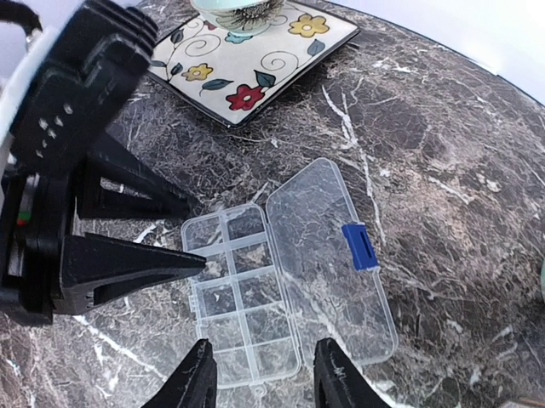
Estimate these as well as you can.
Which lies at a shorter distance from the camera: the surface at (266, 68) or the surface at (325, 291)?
surface at (325, 291)

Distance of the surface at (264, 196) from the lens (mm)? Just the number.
238

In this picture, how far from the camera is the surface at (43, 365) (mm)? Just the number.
200

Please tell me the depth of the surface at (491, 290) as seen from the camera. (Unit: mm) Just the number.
176

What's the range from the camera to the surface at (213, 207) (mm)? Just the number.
241

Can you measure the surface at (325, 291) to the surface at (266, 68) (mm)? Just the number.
227

